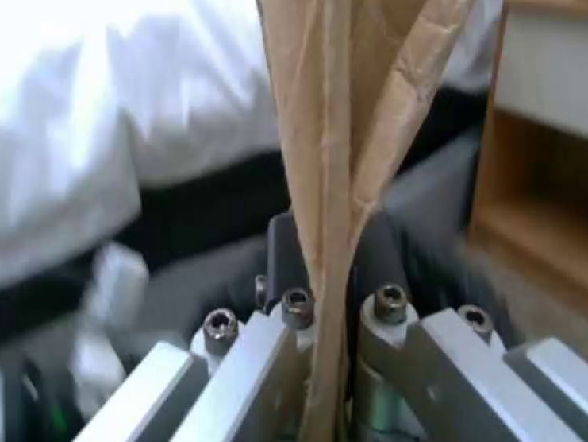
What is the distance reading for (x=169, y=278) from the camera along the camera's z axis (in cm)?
62.3

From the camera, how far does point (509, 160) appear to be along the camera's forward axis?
0.936 m

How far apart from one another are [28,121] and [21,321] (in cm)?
23.8

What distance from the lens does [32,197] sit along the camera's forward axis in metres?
0.441

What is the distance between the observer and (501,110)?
2.761ft

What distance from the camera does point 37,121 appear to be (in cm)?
42.5

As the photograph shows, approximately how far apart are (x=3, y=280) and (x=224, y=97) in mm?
332

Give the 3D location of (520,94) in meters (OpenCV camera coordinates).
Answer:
(0.451, -0.189, 0.781)

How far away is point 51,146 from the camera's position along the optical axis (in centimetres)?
43.6

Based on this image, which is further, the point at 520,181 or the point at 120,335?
the point at 520,181

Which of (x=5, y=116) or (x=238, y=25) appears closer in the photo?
(x=5, y=116)

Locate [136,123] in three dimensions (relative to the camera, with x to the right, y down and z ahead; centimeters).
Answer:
(-19.6, -9.1, 47.5)

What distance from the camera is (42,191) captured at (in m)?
0.444

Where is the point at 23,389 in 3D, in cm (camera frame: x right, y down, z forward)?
(-16.5, 7.7, 23.4)

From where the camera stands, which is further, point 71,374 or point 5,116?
point 5,116

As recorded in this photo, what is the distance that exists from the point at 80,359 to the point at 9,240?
28.7 centimetres

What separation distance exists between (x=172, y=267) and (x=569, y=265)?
2.507ft

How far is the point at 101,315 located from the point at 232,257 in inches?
14.65

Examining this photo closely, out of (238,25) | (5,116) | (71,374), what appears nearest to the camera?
(71,374)

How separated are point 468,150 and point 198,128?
2.133 feet

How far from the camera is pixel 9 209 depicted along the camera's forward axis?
0.434 m

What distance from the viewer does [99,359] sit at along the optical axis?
25.8 centimetres

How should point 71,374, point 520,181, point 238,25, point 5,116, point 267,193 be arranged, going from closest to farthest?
1. point 71,374
2. point 5,116
3. point 238,25
4. point 267,193
5. point 520,181
